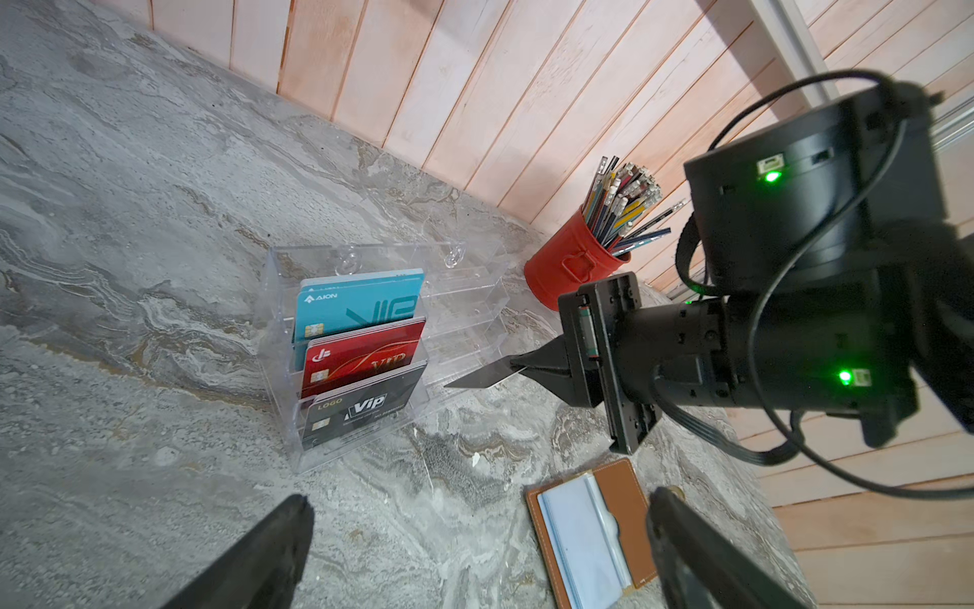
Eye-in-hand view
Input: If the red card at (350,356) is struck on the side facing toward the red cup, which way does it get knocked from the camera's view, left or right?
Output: left
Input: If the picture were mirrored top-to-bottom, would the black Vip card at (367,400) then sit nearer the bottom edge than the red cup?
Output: no
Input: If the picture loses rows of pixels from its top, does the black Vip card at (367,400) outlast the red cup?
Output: yes
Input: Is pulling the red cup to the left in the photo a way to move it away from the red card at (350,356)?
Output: no
